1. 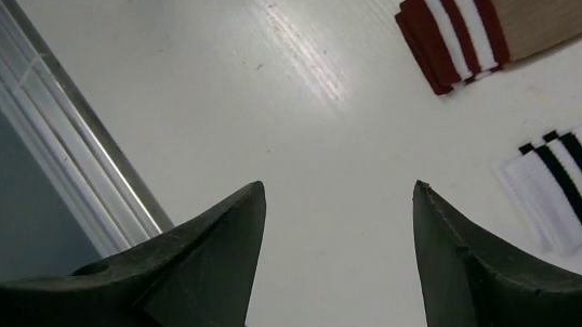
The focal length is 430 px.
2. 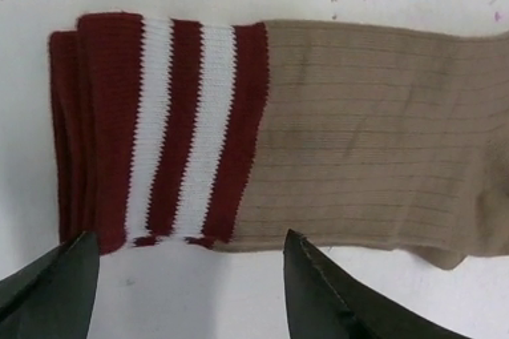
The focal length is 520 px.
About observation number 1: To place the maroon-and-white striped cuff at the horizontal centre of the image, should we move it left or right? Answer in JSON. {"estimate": "left"}
